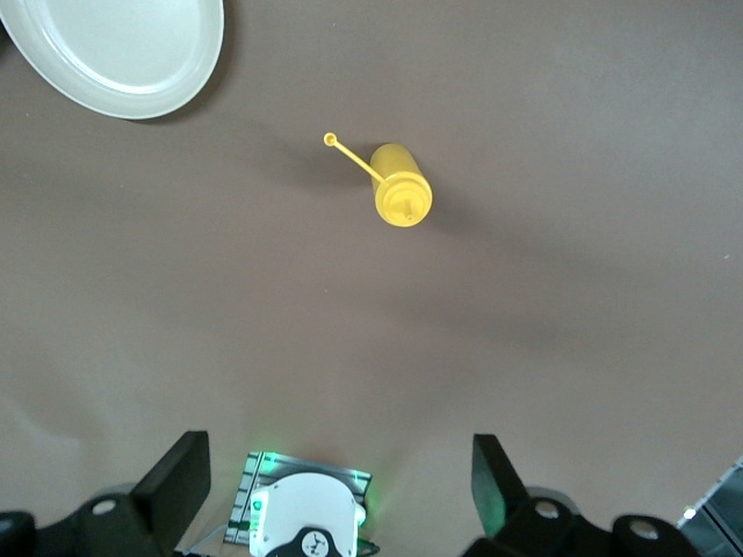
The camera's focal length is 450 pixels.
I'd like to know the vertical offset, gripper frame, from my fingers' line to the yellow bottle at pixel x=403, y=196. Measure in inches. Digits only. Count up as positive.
+4.1

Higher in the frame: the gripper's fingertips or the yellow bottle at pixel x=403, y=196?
the yellow bottle at pixel x=403, y=196

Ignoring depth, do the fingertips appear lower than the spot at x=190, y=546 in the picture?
no

